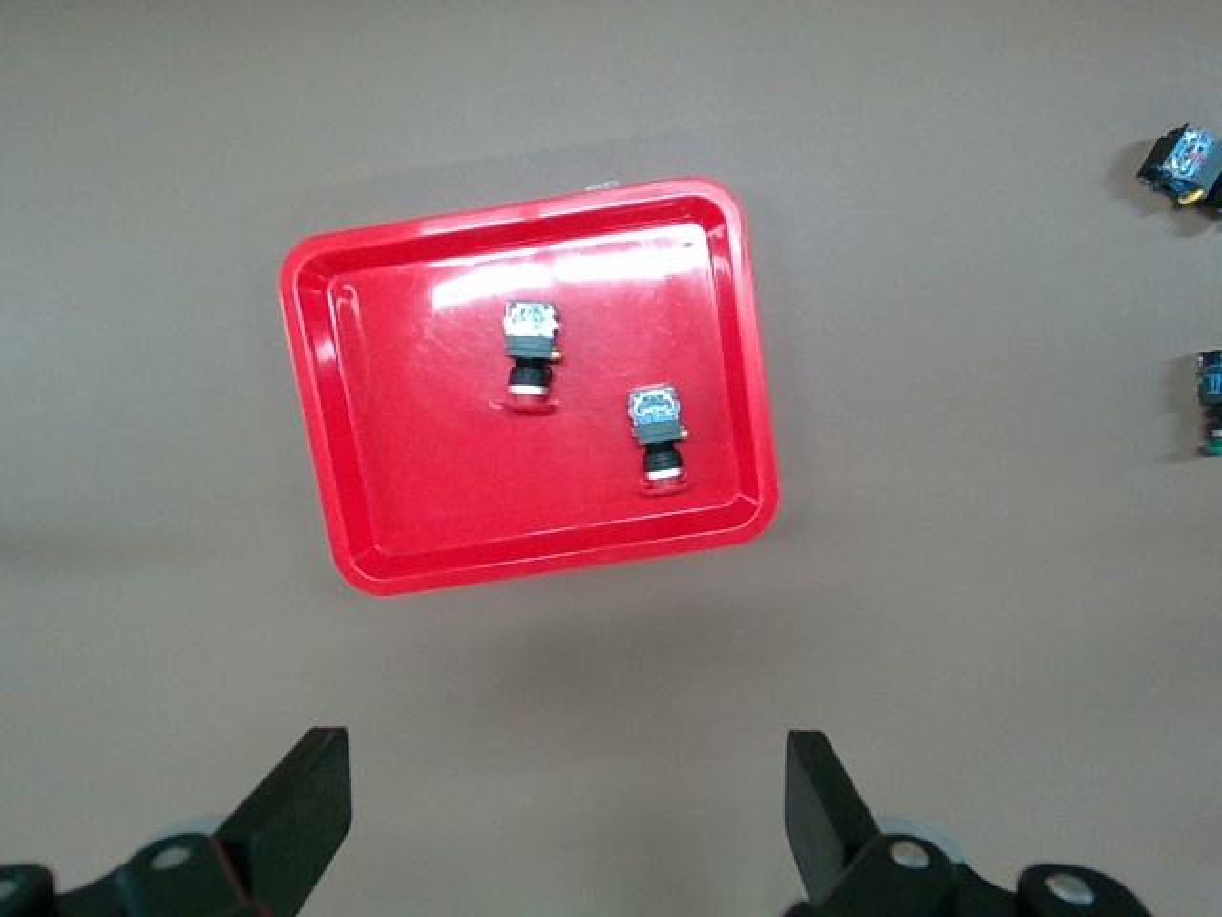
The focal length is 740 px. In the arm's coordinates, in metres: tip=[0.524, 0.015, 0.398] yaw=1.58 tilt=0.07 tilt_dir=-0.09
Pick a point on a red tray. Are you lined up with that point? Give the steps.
Red tray: at (451, 488)
Spot straight below the gripper: (607, 465)
Offset right in the picture: about -0.119 m
Offset up in the picture: about -0.015 m
Picture right, in the arm's axes = (cos(yaw), sin(yaw)) = (cos(1.58), sin(1.58)) = (-0.009, 1.000)
Picture up, in the arm's axes = (-sin(yaw), cos(yaw)) = (-1.000, -0.009)
Move = offset right * picture right + offset up * picture up = -0.119 * (-0.009, 1.000) + (-0.015) * (-1.000, -0.009) = (0.016, -0.119) m
New position = tip + move = (0.524, 0.015) + (0.016, -0.119) = (0.540, -0.104) m
Length of the move = sqrt(0.016^2 + (-0.119)^2) = 0.120 m
Lined up (within 0.02 m)? 0.120 >= 0.02, so no
